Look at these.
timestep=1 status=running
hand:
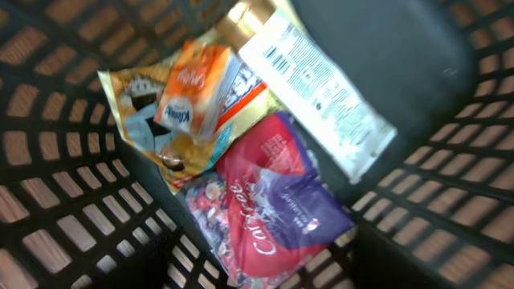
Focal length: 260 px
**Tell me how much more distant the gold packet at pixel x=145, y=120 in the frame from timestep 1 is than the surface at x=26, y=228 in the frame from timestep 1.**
8.8 centimeters

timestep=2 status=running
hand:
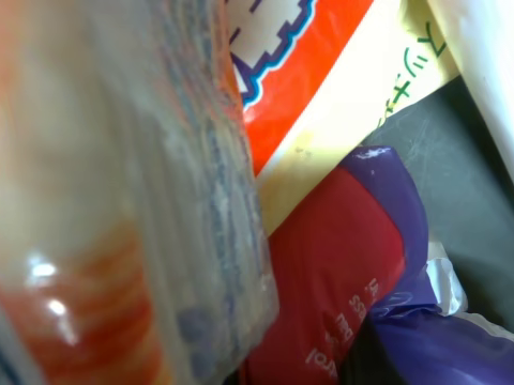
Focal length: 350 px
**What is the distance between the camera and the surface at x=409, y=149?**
9.9 centimeters

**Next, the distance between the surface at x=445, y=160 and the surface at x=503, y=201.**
2.5 centimeters

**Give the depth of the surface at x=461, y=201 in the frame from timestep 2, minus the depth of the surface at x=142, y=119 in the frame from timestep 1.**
-12.3 centimeters

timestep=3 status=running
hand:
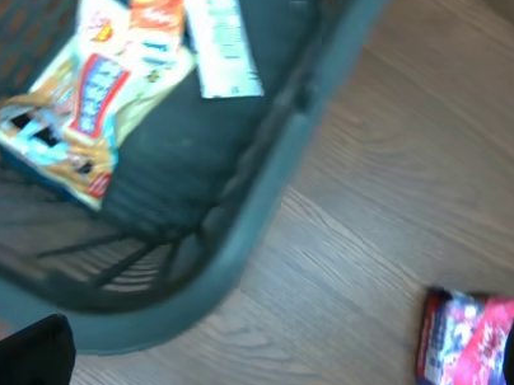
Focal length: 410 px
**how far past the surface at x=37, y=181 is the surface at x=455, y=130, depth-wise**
11.4 centimeters

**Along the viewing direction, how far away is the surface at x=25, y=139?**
38.1 centimeters

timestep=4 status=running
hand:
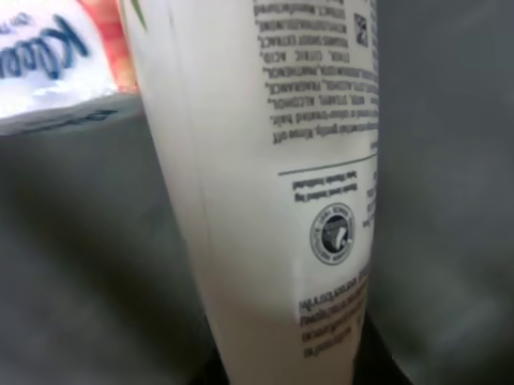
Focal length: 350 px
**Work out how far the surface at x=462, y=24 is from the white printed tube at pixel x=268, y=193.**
7.8 centimeters

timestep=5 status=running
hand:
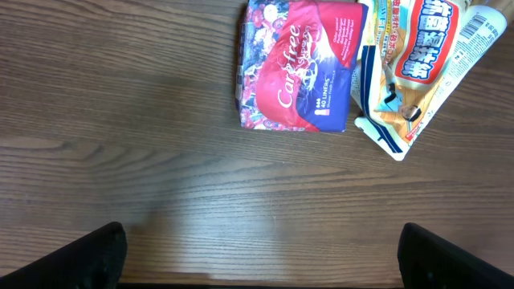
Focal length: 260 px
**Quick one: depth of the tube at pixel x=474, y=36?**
28.4 centimeters

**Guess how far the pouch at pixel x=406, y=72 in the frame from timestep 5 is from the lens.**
27.3 centimeters

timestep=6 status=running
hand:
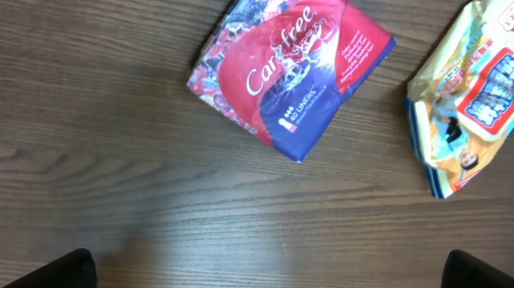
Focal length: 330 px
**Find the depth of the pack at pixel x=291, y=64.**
25.6 centimeters

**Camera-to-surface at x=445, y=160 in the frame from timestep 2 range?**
10.0 centimeters

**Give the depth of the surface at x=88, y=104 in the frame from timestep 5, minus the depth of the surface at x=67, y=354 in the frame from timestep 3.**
19.7 centimeters

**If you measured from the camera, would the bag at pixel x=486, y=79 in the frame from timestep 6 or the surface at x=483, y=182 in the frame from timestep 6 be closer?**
The bag at pixel x=486, y=79 in the frame from timestep 6

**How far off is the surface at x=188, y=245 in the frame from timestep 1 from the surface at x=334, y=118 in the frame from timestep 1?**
18.8 centimeters

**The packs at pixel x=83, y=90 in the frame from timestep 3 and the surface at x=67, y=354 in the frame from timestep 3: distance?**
35.9 centimeters

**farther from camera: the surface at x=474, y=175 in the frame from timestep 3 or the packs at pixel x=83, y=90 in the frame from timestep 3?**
The surface at x=474, y=175 in the frame from timestep 3

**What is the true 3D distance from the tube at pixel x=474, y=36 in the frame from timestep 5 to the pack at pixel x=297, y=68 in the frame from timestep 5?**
20.7 centimeters

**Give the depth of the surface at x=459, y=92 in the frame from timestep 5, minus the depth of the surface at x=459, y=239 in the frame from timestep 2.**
24.1 centimeters

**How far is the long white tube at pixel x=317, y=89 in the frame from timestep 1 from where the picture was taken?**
23.4 centimeters

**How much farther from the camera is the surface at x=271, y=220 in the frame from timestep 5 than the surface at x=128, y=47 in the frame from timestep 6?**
7.3 centimeters

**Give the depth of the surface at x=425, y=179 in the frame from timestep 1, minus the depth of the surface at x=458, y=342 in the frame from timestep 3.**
-20.2 centimeters

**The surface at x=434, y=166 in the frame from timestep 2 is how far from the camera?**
10.0 centimeters

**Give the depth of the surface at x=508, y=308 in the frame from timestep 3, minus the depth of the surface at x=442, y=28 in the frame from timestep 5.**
19.8 centimeters

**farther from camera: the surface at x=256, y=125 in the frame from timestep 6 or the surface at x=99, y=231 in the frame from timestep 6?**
The surface at x=99, y=231 in the frame from timestep 6

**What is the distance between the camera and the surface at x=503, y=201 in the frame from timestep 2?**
10.4 centimeters

